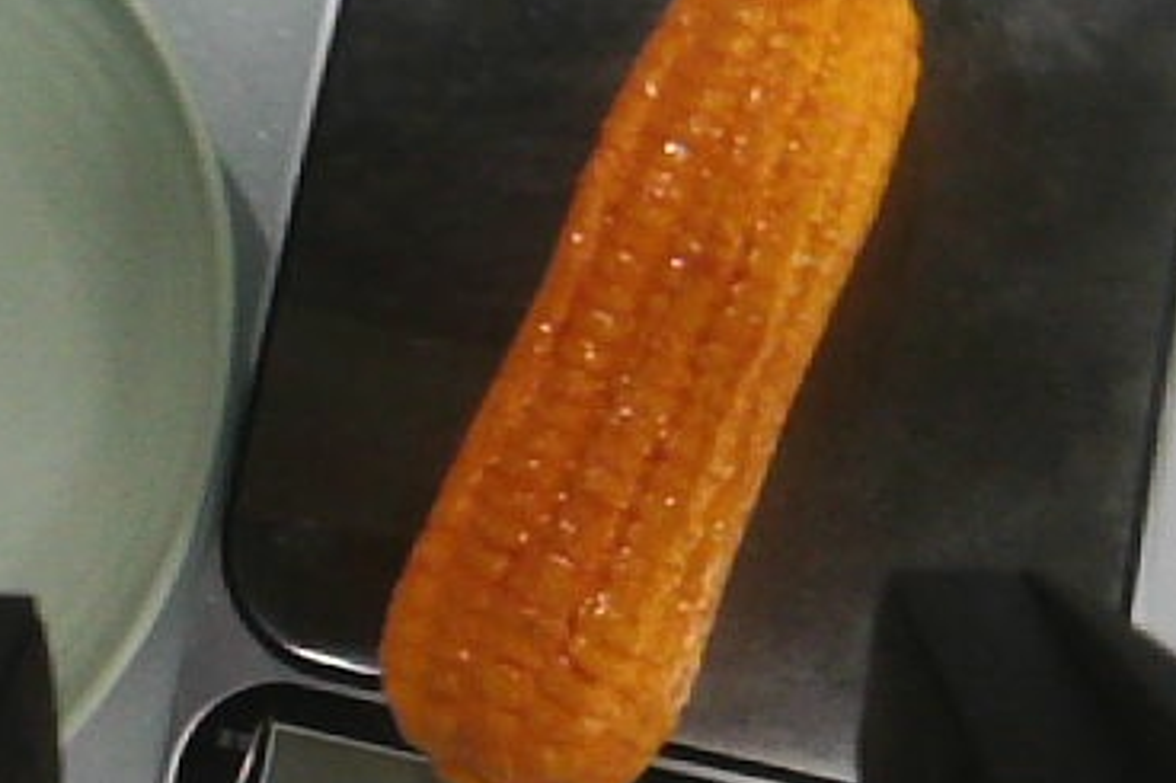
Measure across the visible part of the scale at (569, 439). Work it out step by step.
Actual size ≈ 13.4 cm
Endpoints: (254, 382), (1137, 544)
Size in the image = √((1137 − 254)² + (544 − 382)²) = 898 px
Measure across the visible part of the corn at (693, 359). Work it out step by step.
Actual size ≈ 3.7 cm
Endpoints: (537, 296), (792, 399)
Size in the image = √((792 − 537)² + (399 − 296)²) = 275 px
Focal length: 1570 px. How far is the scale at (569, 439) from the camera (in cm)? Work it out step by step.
Distance from the camera = focal length × actual size ÷ size in the image = 1570 × 13.4 ÷ 898 = 23.4 cm
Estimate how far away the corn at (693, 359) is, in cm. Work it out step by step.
Distance from the camera = focal length × actual size ÷ size in the image = 1570 × 3.7 ÷ 275 = 21.1 cm
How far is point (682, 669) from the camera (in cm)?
20.6
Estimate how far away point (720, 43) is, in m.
0.215
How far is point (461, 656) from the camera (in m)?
0.205
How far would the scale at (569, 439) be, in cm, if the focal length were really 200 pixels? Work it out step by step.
Distance from the camera = focal length × actual size ÷ size in the image = 200 × 13.4 ÷ 898 = 3.0 cm
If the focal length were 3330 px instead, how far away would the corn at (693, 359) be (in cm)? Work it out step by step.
Distance from the camera = focal length × actual size ÷ size in the image = 3330 × 3.7 ÷ 275 = 44.8 cm
